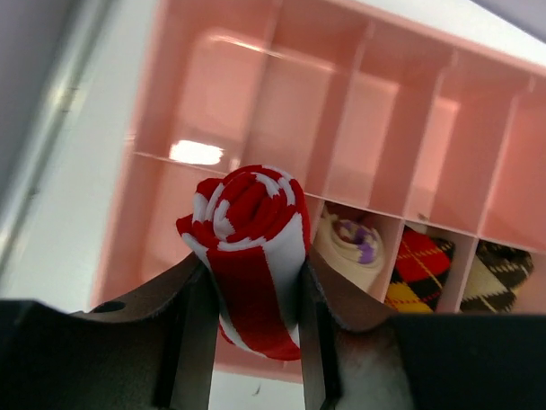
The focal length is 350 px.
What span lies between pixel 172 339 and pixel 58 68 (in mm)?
269

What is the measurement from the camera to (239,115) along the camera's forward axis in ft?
0.912

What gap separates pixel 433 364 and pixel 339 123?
22.5cm

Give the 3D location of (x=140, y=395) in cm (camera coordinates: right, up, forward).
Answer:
(-2.4, -3.4, 6.3)

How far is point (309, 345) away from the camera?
0.099 m

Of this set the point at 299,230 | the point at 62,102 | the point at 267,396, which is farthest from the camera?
the point at 267,396

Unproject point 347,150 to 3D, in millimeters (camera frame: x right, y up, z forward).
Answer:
(62, 45, 292)

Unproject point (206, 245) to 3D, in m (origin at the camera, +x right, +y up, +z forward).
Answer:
(-0.019, -0.012, 0.101)

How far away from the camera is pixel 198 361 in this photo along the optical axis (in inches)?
3.87

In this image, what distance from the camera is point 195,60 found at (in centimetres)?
26.9

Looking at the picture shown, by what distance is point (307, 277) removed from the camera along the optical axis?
0.345ft

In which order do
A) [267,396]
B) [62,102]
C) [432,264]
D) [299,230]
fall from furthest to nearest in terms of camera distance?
1. [267,396]
2. [62,102]
3. [432,264]
4. [299,230]

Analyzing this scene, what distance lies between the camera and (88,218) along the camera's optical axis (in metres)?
0.273

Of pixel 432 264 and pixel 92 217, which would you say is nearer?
pixel 432 264

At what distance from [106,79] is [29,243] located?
5.48 inches

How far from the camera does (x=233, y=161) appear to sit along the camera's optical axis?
0.918ft

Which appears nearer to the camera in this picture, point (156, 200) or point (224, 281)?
point (224, 281)

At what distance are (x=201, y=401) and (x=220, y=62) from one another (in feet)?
0.785

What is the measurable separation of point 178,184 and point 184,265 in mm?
179

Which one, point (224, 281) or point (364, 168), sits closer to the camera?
point (224, 281)

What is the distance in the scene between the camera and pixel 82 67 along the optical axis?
26.3 cm

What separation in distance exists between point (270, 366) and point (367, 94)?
0.219 meters

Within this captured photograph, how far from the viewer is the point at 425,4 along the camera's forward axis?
11.47 inches
